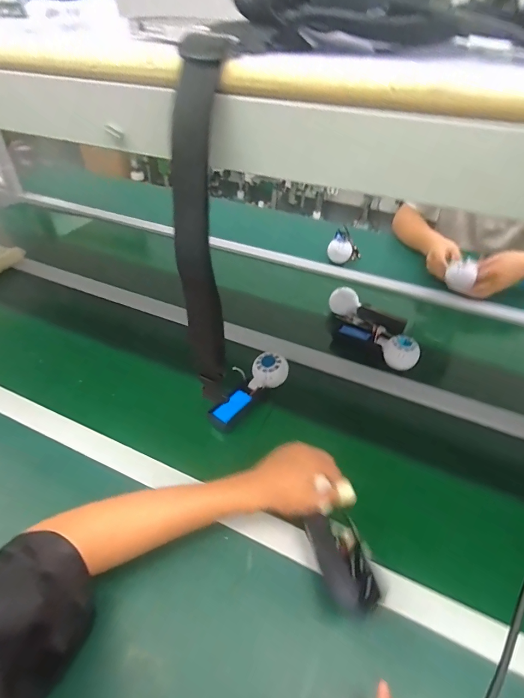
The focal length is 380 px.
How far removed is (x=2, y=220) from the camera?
4.280 feet

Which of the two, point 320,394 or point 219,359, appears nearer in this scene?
point 219,359

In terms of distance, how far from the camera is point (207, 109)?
218mm

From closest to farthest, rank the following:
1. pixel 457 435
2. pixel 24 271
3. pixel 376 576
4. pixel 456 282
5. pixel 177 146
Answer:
pixel 177 146, pixel 376 576, pixel 457 435, pixel 456 282, pixel 24 271

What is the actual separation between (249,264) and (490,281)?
0.545m

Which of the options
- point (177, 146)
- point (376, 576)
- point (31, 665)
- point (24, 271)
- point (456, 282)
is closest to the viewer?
point (177, 146)

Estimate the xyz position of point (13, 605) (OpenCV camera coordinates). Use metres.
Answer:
(-0.203, 0.210, 0.309)

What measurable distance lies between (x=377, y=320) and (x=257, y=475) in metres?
0.491

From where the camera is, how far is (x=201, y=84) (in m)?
0.211

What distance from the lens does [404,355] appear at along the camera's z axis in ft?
2.326

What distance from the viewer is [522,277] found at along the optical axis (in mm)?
860

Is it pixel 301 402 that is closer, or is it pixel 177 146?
pixel 177 146

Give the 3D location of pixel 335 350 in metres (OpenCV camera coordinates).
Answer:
(0.160, 0.003, 0.822)

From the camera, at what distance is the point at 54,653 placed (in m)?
0.331

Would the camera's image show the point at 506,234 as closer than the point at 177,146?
No

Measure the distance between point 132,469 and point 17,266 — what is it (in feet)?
1.967

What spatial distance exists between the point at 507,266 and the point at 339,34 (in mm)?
765

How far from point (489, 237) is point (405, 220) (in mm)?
239

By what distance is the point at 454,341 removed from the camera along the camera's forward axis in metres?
1.021

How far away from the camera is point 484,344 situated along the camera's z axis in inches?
38.98

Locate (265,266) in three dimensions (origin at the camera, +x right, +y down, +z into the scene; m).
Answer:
(0.008, -0.185, 0.843)

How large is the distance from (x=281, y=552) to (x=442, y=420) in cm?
47.0

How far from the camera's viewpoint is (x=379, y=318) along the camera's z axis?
832 mm
